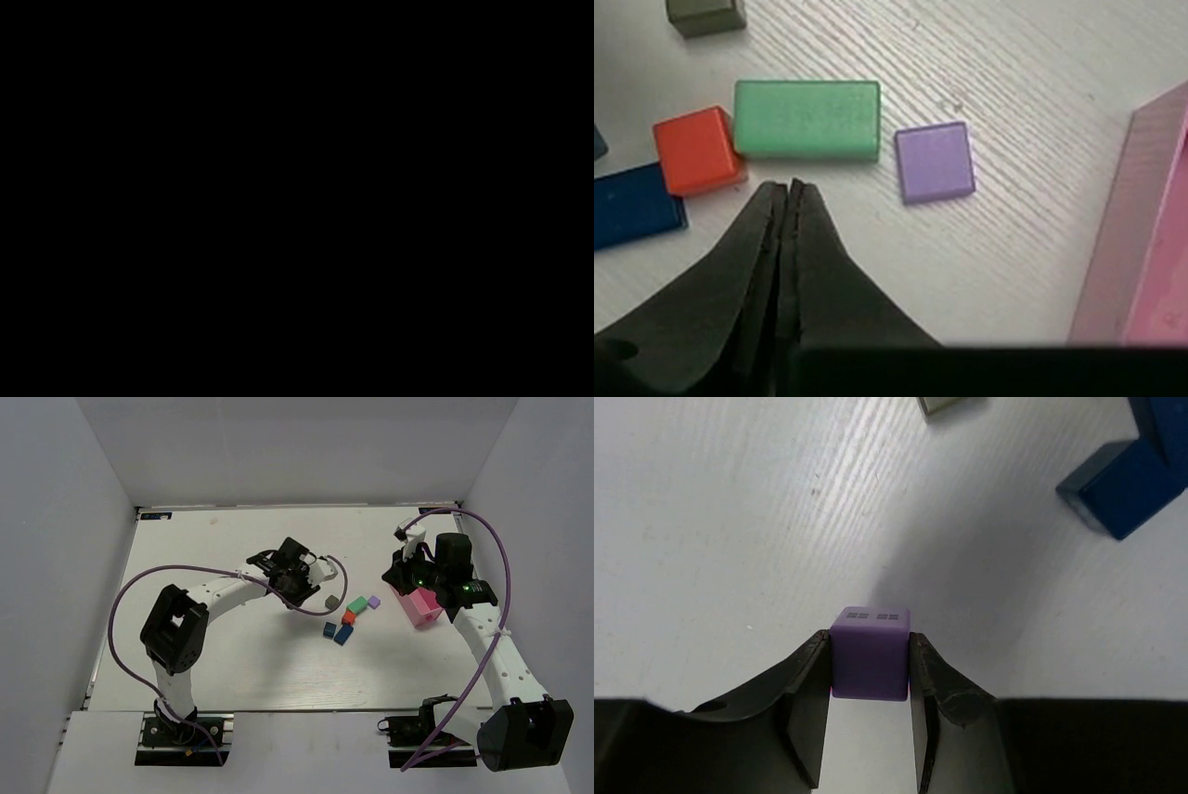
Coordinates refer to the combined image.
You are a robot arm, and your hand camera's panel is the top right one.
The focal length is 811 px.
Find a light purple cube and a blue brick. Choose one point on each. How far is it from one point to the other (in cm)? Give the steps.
Light purple cube: pixel (935, 162), depth ≈ 33.5 cm
Blue brick: pixel (609, 211), depth ≈ 34.0 cm
Difference across the image ≈ 13.8 cm
Depth difference = 34.0 - 33.5 = 0.5 cm
Distance = √(difference across the image² + depth difference²) = √(13.8² + 0.5²) = 13.8 cm
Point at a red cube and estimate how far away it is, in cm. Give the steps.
Position in the image: (700, 149)
Opposite edges: (686, 113), (710, 191)
Apparent size = √((710 - 686)² + (191 - 113)²) = 82 px
Physical size ≈ 3.3 cm
Depth = focal length × physical size / apparent size = 811 × 3.3 / 82 = 32.6 cm
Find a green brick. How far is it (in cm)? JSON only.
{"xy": [807, 121], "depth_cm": 32.6}
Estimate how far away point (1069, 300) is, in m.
0.338
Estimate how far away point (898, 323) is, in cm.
8.6
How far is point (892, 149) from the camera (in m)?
0.352
